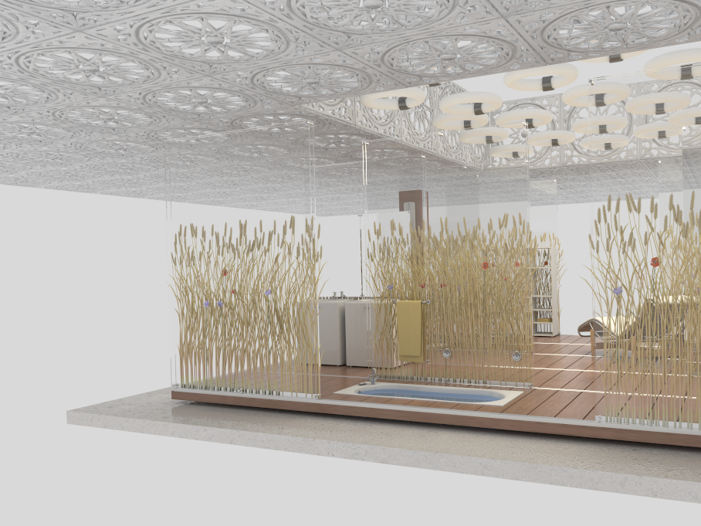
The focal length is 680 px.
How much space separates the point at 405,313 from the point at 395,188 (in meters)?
1.34

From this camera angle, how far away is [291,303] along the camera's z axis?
21.3 ft

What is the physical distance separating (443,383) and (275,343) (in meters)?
1.81

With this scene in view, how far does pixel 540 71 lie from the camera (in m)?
6.42

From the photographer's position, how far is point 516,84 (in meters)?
6.90

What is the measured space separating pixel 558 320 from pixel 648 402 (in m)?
6.56

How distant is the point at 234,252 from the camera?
682cm

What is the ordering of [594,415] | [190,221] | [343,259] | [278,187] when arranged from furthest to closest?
[343,259] → [190,221] → [278,187] → [594,415]

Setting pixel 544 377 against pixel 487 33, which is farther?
pixel 544 377

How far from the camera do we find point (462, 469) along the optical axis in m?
4.96

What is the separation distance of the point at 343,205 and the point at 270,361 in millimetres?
3085

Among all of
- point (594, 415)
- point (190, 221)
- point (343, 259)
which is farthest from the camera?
point (343, 259)

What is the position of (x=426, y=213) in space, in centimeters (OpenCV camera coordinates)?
(80, -52, 716)

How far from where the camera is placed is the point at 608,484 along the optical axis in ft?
14.6

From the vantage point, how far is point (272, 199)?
6591mm

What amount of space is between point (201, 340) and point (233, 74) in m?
2.82

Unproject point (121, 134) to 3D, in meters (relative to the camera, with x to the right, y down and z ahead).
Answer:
(-2.57, -1.45, 7.78)

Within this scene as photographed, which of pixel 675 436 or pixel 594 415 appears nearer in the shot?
pixel 675 436

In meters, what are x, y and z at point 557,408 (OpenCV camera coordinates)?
(1.74, 1.22, 5.70)

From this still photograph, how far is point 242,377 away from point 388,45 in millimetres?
3541

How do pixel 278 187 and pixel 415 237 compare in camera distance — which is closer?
pixel 278 187

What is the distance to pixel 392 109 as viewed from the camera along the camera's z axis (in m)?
7.76

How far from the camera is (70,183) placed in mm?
11970
